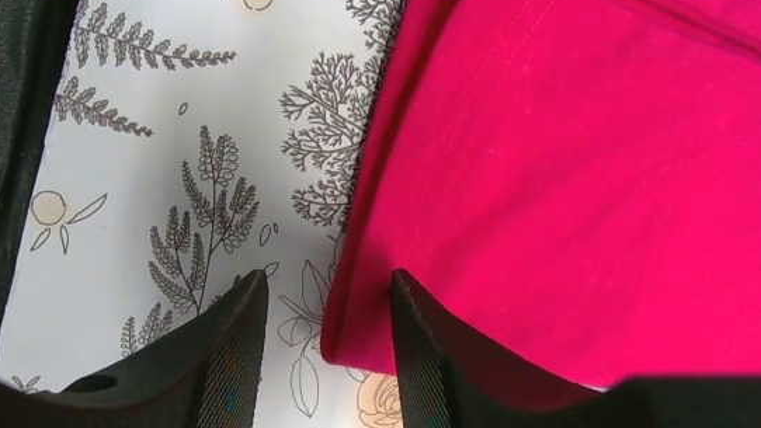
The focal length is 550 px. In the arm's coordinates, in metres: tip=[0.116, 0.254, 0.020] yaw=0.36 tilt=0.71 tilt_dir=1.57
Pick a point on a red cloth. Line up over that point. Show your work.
Red cloth: at (570, 171)
Spot straight below the gripper: (318, 271)
Error right in the image: about 0.078 m
Error up in the image: about 0.025 m
Image right, in the arm's axes = (cos(yaw), sin(yaw)) = (cos(0.36), sin(0.36)) = (0.936, 0.352)
Image up, in the arm's axes = (-sin(yaw), cos(yaw)) = (-0.352, 0.936)
Move = error right * image right + error up * image up = 0.078 * (0.936, 0.352) + 0.025 * (-0.352, 0.936) = (0.064, 0.051) m
Target = tip + move = (0.116, 0.254) + (0.064, 0.051) = (0.180, 0.305) m
Distance to move = sqrt(0.064^2 + 0.051^2) = 0.082 m
Already lined up (within 0.02 m)? 0.082 >= 0.02, so no
